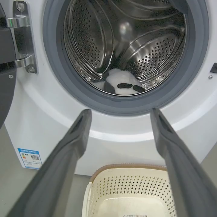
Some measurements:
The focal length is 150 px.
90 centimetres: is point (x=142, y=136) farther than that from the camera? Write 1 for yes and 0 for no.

0

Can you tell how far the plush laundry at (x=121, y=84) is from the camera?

49.6 centimetres.

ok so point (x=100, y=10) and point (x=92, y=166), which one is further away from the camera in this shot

Point (x=100, y=10).

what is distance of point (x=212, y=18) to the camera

24.5 centimetres.

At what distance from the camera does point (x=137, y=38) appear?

64.0 centimetres.

